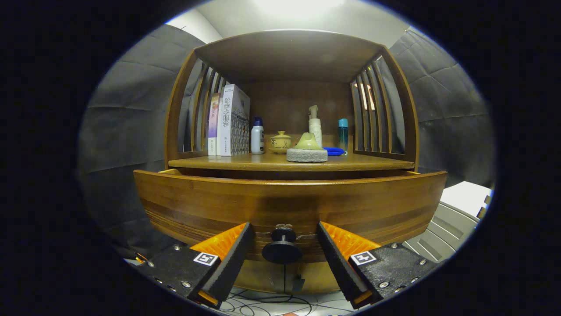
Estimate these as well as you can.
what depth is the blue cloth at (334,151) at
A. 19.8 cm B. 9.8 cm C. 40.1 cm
C

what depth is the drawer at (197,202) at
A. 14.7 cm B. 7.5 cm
A

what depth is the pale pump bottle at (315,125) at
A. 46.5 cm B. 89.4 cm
A

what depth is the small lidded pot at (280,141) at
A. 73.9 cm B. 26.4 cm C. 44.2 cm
C

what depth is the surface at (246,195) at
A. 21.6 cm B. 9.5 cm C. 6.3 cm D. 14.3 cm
D

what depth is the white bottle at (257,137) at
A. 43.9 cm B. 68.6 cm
A

